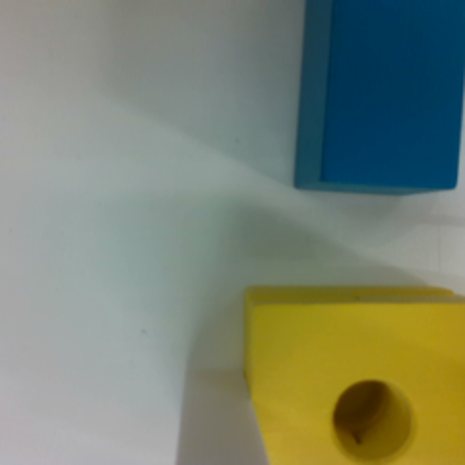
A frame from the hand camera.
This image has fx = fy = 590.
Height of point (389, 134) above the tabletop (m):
0.026
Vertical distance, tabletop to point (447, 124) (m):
0.027
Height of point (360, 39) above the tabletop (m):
0.026
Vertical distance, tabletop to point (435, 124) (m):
0.027
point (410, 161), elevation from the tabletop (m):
0.026
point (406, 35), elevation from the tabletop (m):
0.027
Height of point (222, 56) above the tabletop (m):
0.000
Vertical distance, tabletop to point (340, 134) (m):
0.026
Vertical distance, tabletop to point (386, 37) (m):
0.027
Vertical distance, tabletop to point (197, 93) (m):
0.000
